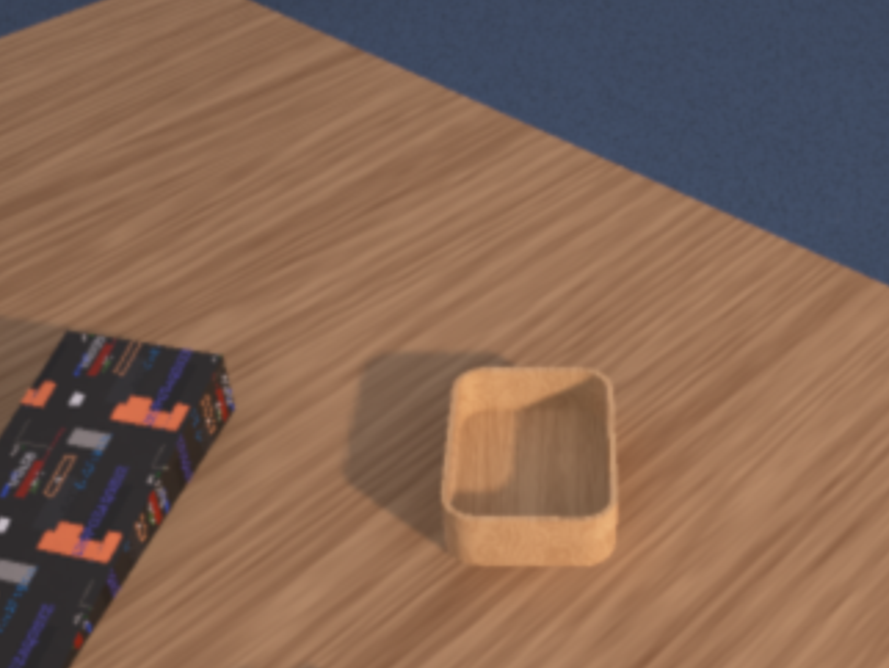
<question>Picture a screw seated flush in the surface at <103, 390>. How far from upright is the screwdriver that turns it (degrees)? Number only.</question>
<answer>10</answer>
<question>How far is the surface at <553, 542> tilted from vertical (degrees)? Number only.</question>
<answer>0</answer>
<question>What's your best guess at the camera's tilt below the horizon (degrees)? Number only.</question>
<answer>38</answer>
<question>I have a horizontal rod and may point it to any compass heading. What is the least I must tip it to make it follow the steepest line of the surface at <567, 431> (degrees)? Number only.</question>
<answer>0</answer>
